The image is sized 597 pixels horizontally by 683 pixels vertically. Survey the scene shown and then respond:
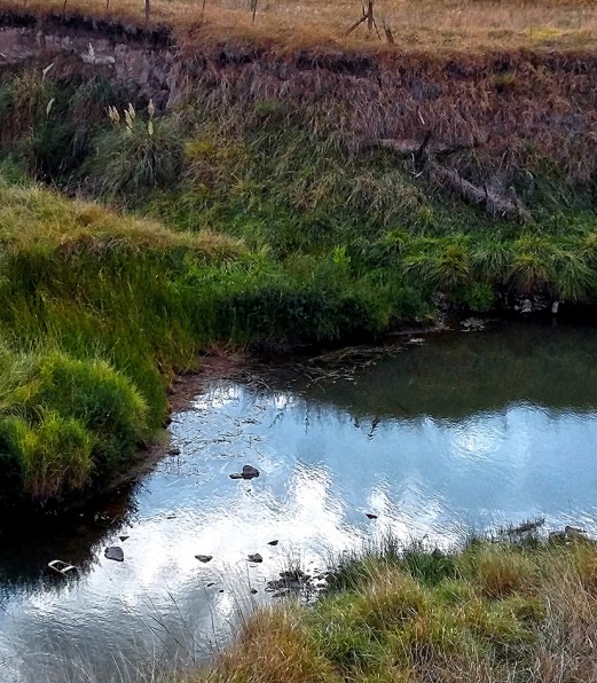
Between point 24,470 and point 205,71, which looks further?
point 205,71

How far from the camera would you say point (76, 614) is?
9.72 meters

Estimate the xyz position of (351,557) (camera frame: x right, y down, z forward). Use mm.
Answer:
(502, 2060, 10380)

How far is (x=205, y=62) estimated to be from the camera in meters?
20.9

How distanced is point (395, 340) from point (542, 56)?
7.54m

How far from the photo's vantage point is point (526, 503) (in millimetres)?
11771

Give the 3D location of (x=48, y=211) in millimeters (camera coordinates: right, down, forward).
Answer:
(-3851, -2004, 16420)

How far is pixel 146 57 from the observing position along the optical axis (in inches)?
849

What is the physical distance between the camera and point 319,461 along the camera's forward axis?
41.8ft

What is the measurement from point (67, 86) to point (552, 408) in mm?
12354

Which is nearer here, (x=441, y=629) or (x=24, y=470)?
(x=441, y=629)

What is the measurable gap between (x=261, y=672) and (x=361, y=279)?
997 centimetres

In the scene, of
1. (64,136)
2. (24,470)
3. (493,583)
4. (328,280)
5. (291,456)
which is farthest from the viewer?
(64,136)

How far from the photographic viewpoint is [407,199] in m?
18.5

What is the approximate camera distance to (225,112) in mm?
20209

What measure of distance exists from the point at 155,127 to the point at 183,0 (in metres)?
6.27

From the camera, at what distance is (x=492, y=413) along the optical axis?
14.7 metres

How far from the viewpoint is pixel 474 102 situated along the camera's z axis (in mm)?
19730

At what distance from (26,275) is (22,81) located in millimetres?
8268

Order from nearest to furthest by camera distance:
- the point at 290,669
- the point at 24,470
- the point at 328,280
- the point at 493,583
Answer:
the point at 290,669 < the point at 493,583 < the point at 24,470 < the point at 328,280

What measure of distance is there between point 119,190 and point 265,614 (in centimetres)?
1214

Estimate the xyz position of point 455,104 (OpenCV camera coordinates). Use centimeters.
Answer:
(289, -436, 1968)
